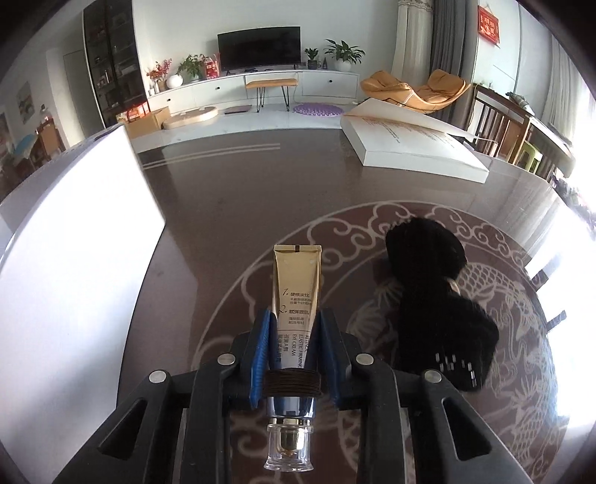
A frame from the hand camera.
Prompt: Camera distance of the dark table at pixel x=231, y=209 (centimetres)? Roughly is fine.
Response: 19 centimeters

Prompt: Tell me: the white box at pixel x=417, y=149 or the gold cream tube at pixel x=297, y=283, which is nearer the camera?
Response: the gold cream tube

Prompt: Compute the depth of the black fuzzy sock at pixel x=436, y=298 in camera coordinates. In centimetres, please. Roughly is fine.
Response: 10 centimeters

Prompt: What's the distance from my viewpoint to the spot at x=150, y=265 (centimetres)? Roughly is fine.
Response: 15 centimeters

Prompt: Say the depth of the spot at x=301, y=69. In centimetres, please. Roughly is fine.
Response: 181 centimeters

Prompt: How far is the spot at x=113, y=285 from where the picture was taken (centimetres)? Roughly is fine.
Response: 11 centimeters

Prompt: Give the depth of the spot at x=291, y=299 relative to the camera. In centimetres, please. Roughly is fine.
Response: 11 centimeters

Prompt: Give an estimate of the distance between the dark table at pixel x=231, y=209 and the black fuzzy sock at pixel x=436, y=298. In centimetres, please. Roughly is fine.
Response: 17 centimeters

